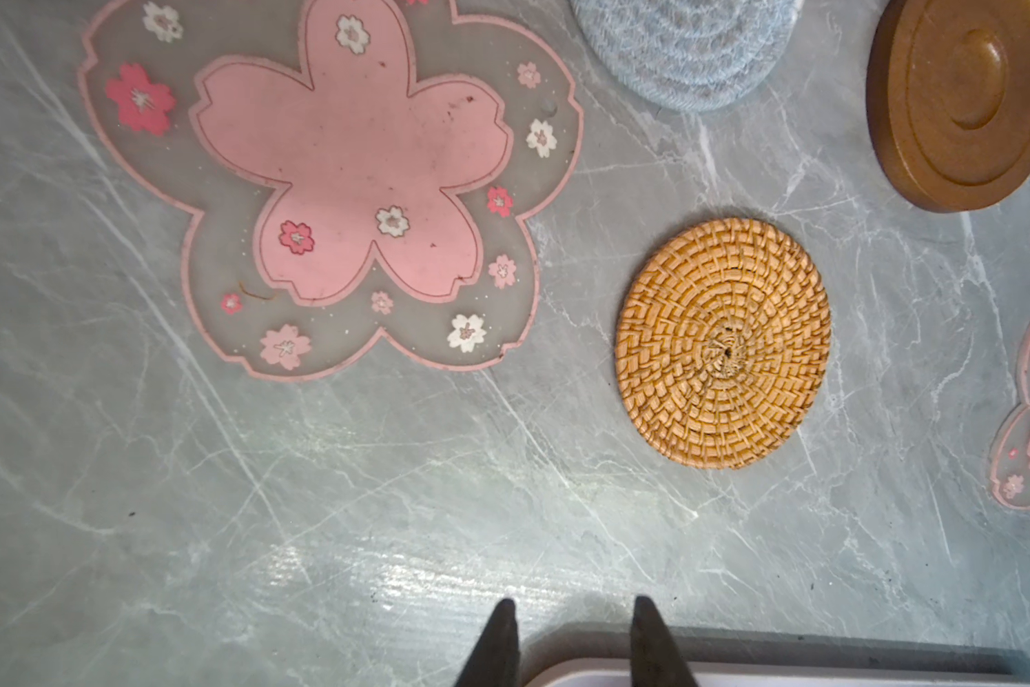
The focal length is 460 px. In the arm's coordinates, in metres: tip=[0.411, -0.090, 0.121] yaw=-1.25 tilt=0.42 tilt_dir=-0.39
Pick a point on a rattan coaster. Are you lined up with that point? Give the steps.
Rattan coaster: pixel (723, 343)
Going straight down, the gripper lands at: (507, 452)
Offset right in the picture ≈ 0.096 m
Offset up in the picture ≈ 0.041 m
Picture right, in the arm's axes = (cos(yaw), sin(yaw)) = (cos(-1.25), sin(-1.25)) = (0.315, -0.949)
Picture up, in the arm's axes = (-sin(yaw), cos(yaw)) = (0.949, 0.315)
Move = offset right × picture right + offset up × picture up = 0.096 × (0.315, -0.949) + 0.041 × (0.949, 0.315) = (0.069, -0.078) m
Goal = tip + move = (0.411, -0.090) + (0.069, -0.078) = (0.480, -0.168) m
Length of the move = √(0.069² + (-0.078)²) = 0.104 m
Lined up (within 0.02 m)? 0.104 ≥ 0.02, so no
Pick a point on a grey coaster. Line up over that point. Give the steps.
Grey coaster: pixel (685, 21)
Going straight down, the gripper lands at: (507, 452)
Offset right in the picture ≈ 0.071 m
Offset up in the picture ≈ 0.159 m
Picture right, in the arm's axes = (cos(yaw), sin(yaw)) = (cos(-1.25), sin(-1.25)) = (0.315, -0.949)
Picture up, in the arm's axes = (-sin(yaw), cos(yaw)) = (0.949, 0.315)
Move = offset right × picture right + offset up × picture up = 0.071 × (0.315, -0.949) + 0.159 × (0.949, 0.315) = (0.173, -0.017) m
Goal = tip + move = (0.411, -0.090) + (0.173, -0.017) = (0.584, -0.107) m
Length of the move = √(0.173² + (-0.017)²) = 0.174 m
Lined up to begin with (within 0.02 m)? 0.174 ≥ 0.02, so no
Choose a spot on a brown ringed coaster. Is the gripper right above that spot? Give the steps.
Brown ringed coaster: pixel (966, 65)
Going straight down, the gripper lands at: (507, 452)
Offset right in the picture ≈ 0.216 m
Offset up in the picture ≈ 0.160 m
Picture right, in the arm's axes = (cos(yaw), sin(yaw)) = (cos(-1.25), sin(-1.25)) = (0.315, -0.949)
Picture up, in the arm's axes = (-sin(yaw), cos(yaw)) = (0.949, 0.315)
Move = offset right × picture right + offset up × picture up = 0.216 × (0.315, -0.949) + 0.160 × (0.949, 0.315) = (0.220, -0.155) m
Goal = tip + move = (0.411, -0.090) + (0.220, -0.155) = (0.631, -0.245) m
Length of the move = √(0.220² + (-0.155)²) = 0.269 m
Lined up (within 0.02 m)? 0.269 ≥ 0.02, so no
